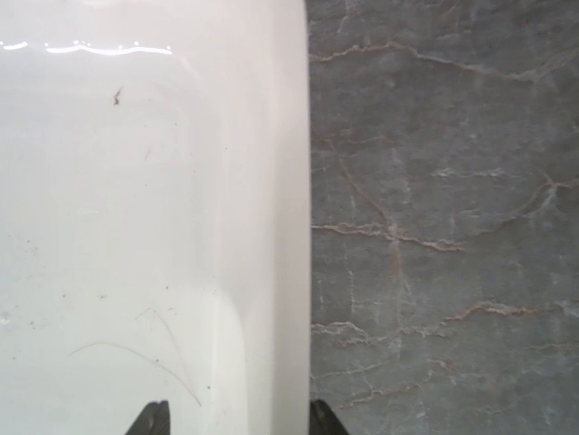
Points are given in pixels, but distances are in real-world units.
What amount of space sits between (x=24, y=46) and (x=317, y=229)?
0.449 feet

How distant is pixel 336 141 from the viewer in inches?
5.69

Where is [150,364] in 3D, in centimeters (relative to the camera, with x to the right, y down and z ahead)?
(-5.8, 5.7, 12.5)

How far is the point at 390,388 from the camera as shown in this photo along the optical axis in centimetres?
14.8

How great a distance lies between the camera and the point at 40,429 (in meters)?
0.117

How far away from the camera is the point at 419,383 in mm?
150

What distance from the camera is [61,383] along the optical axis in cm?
11.9

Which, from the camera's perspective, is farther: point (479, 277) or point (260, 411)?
point (479, 277)

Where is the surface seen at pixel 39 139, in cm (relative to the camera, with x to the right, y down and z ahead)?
(-10.1, -2.9, 11.7)

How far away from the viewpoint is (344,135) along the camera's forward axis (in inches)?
5.72

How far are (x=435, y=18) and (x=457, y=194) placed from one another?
7.0 cm

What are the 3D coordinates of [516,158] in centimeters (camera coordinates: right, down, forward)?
(9.4, -2.3, 15.8)

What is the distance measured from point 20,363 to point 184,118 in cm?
11.6

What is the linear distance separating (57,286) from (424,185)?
15.9 centimetres

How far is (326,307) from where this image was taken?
0.143m

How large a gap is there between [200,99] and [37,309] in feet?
0.343

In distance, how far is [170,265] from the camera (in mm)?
126

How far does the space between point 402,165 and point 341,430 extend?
0.339ft

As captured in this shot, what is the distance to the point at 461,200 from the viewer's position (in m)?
0.154

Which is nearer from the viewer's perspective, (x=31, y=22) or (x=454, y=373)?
(x=31, y=22)
